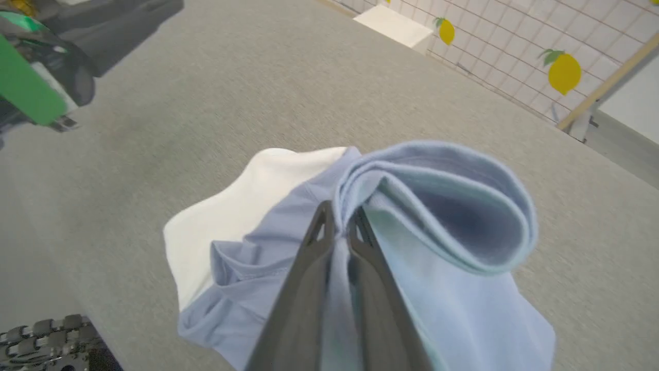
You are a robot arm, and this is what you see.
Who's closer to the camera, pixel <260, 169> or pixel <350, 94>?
Pixel <260, 169>
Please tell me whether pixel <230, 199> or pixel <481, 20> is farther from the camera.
Pixel <481, 20>
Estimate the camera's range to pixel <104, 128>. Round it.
0.27 m
